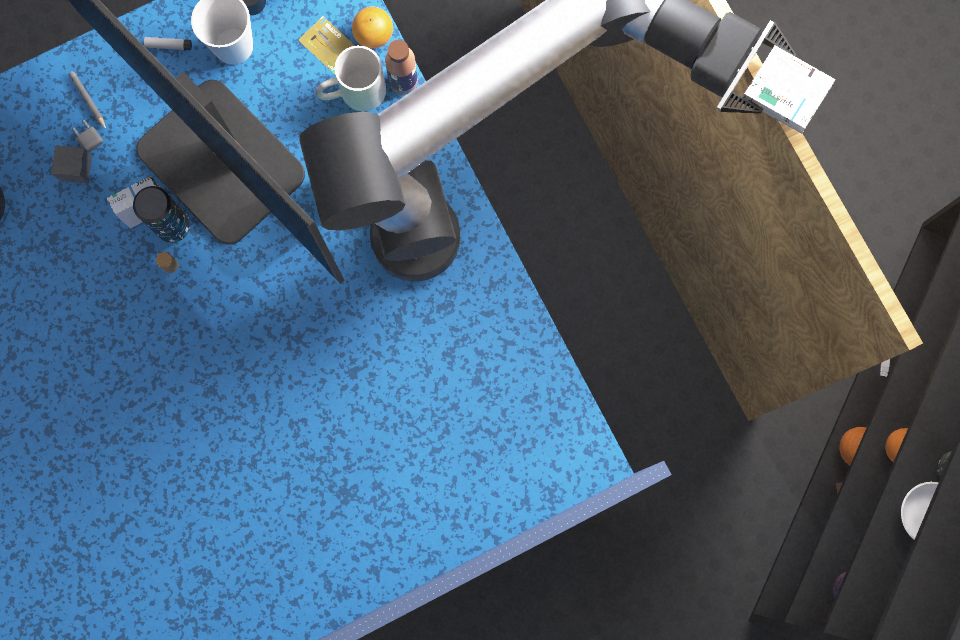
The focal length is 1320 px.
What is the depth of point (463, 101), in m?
1.588
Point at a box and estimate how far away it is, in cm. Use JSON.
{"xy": [789, 89], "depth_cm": 167.8}
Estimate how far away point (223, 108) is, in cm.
199.6
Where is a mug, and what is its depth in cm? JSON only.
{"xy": [357, 79], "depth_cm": 201.0}
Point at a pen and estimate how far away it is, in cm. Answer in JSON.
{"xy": [87, 98], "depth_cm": 199.8}
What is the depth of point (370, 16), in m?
1.971
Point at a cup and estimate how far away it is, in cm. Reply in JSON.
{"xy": [224, 29], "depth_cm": 201.9}
